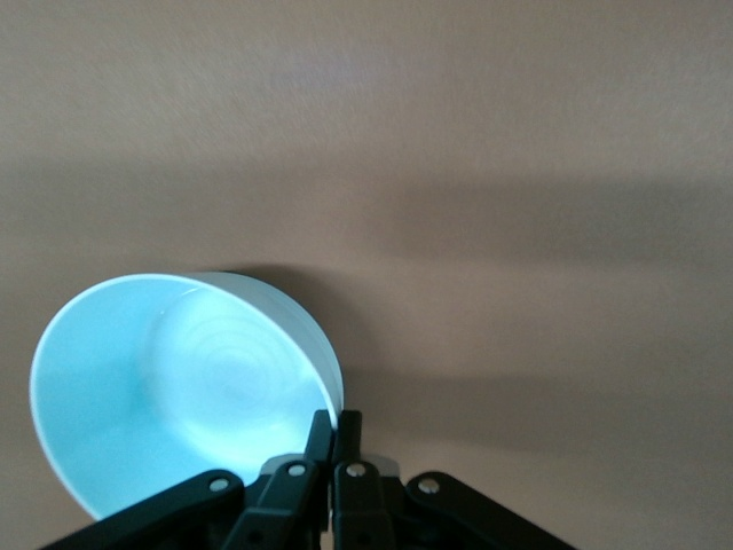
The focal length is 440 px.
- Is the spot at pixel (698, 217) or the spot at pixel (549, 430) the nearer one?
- the spot at pixel (698, 217)
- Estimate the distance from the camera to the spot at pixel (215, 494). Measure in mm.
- 106 mm
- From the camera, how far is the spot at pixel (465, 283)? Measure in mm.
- 176 mm
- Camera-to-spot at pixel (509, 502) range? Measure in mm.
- 201 mm
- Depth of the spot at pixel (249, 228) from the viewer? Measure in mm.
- 179 mm
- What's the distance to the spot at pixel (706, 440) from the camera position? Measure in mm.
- 183 mm
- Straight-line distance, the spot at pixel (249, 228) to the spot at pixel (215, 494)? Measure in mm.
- 103 mm
